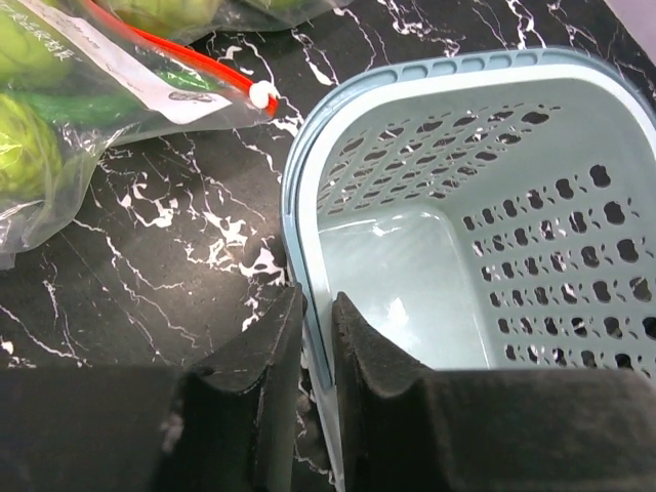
Compare the depth of the spot at [653, 235] and the spot at [111, 405]; which is closer to the camera?
The spot at [111, 405]
Is the spot at [288, 405] in excess of 2 inches from the lens?
Yep
How far is the spot at [601, 92] from where the picture was taken? A rough figure will do.
About 8 inches
